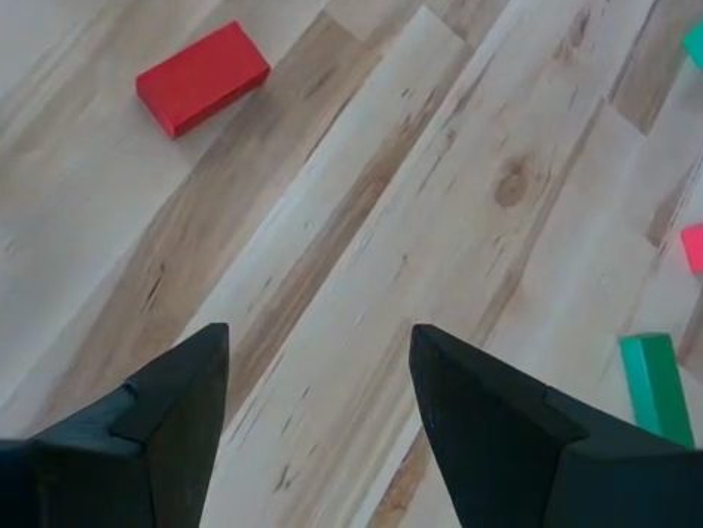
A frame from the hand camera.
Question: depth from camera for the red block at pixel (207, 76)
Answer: 23.6cm

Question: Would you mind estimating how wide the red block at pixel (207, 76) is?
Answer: 3.3cm

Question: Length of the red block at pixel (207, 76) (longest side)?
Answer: 6.3cm

